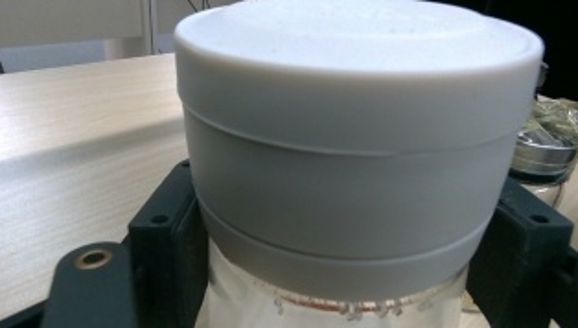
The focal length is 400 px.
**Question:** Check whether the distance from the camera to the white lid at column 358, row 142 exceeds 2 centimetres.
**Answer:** yes

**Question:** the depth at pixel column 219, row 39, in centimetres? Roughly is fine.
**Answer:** 5 centimetres

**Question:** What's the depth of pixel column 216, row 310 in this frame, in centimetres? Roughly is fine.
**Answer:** 8 centimetres

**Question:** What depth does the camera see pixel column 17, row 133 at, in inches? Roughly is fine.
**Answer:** 13 inches

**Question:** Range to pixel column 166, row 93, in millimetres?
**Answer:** 436 millimetres

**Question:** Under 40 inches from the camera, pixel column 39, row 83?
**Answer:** yes

